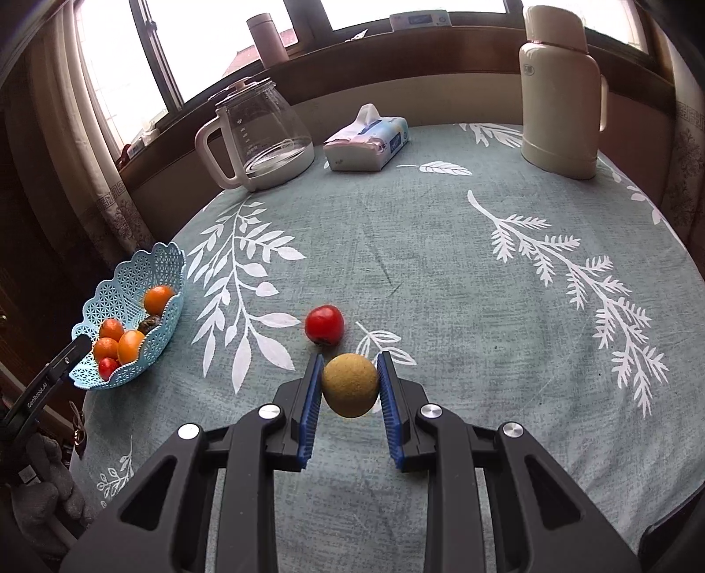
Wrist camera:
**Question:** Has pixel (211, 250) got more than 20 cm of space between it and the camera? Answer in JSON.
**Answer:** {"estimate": true}

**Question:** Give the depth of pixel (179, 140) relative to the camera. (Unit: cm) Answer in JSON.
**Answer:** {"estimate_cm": 61.6}

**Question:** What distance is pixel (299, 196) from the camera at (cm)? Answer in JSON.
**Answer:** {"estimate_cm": 35.9}

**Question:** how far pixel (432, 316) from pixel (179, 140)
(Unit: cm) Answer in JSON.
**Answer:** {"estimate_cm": 86.8}

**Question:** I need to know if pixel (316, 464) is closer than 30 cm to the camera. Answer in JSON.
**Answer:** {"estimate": true}

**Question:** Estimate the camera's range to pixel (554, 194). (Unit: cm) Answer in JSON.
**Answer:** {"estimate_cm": 23.2}

